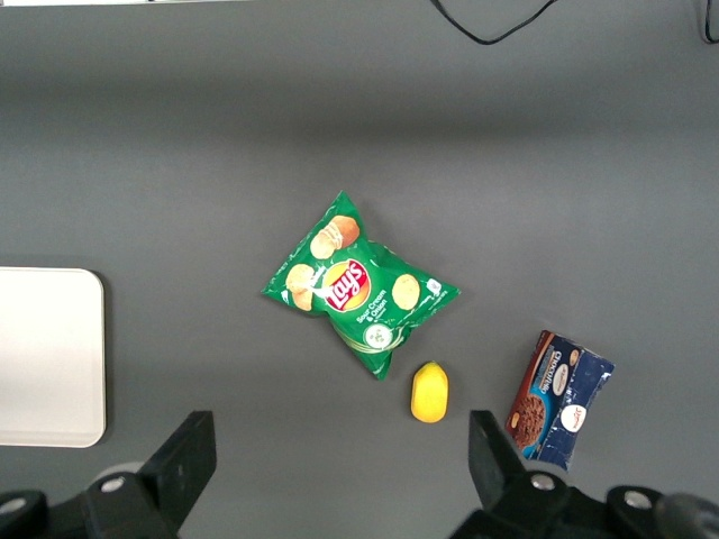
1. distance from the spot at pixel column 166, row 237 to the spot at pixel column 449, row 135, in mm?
392 mm
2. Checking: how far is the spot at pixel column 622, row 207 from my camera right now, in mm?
589 mm
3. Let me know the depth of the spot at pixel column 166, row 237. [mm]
584 mm
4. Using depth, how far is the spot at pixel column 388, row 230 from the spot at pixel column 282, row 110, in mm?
206 mm
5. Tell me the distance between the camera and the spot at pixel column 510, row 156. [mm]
582 mm
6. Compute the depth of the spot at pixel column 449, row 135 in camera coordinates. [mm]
579 mm
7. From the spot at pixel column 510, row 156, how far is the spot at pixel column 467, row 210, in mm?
88 mm
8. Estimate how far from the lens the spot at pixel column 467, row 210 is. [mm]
587 mm
